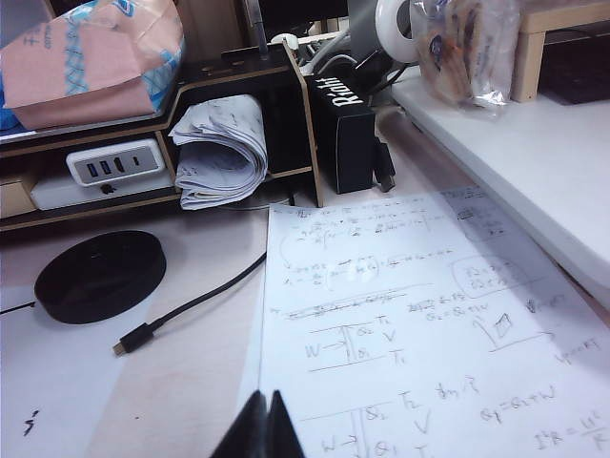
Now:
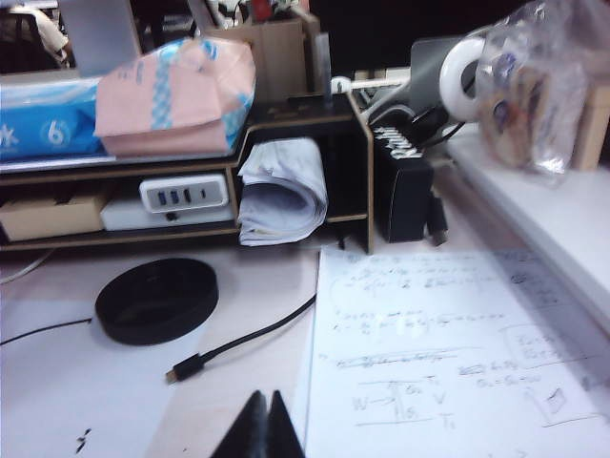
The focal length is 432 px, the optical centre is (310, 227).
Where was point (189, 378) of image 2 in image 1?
[139, 348]
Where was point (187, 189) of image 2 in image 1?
[117, 157]
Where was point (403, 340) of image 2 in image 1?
[354, 285]
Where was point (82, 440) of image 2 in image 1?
[30, 422]
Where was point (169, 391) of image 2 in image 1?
[118, 363]
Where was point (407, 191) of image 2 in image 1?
[350, 138]
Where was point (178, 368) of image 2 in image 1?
[126, 340]
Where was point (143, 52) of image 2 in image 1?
[56, 16]
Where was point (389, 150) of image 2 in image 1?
[330, 98]
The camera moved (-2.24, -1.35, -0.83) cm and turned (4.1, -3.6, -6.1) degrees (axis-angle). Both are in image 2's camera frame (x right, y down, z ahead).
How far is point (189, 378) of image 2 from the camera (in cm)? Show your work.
Same point in image 1: (139, 348)
Lens distortion: small
Without the rotation = (139, 348) rotated by (-4.1, 3.6, 6.1) degrees = (153, 361)
Shift in x = 153 − 189 = -36 px
Pixels from centre = 153 − 310 = -157 px
Depth = (focal length × move right − pixels from centre × move ahead) / shift = (432 × (-2.24) − (-157) × (-0.83)) / (-36) = (-967.68 − 130.31) / (-36) = -1097.99 / (-36) = 30.5 cm
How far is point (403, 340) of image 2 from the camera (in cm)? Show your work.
Same point in image 1: (354, 285)
Lens distortion: small
Without the rotation = (354, 285) rotated by (-4.1, 3.6, 6.1) degrees = (374, 323)
Shift in x = 374 − 403 = -29 px
Pixels from centre = 374 − 310 = 64 px
Depth = (focal length × move right − pixels from centre × move ahead) / shift = (432 × (-2.24) − 64 × (-0.83)) / (-29) = (-967.68 − (-53.12)) / (-29) = -914.56 / (-29) = 31.5 cm
